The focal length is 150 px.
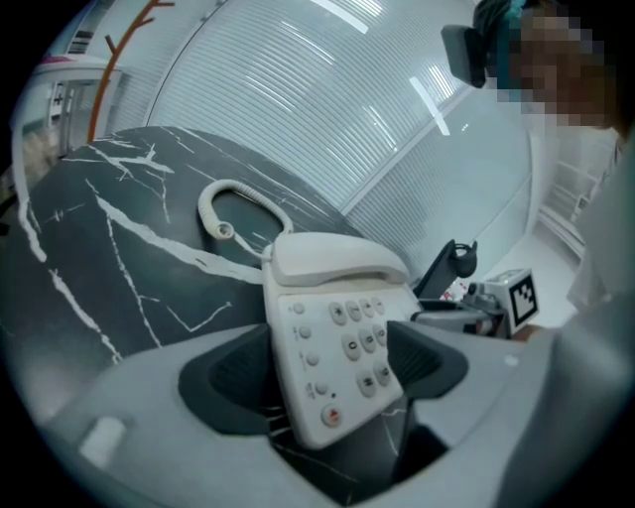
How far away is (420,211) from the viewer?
0.803 m

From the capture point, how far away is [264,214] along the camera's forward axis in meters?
0.220

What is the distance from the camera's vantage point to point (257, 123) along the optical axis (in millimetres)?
461

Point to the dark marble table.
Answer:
(100, 259)

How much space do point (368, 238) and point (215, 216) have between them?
859 millimetres

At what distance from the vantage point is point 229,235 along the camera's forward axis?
11.8 centimetres

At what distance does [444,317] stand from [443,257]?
0.657 meters

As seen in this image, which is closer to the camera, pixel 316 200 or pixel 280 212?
pixel 280 212

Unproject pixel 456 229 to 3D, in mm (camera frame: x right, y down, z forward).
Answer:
(1058, -182, 919)

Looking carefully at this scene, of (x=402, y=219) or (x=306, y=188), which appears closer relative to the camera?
(x=306, y=188)

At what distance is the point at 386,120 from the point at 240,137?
0.630 metres

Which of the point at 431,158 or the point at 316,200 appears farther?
the point at 431,158

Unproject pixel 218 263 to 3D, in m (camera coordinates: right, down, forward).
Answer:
(-0.089, 0.009, 0.116)

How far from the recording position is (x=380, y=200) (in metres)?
0.741

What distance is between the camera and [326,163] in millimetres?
603

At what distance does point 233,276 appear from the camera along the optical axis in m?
0.119

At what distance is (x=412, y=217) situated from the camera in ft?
2.704

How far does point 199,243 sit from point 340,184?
67.1 centimetres
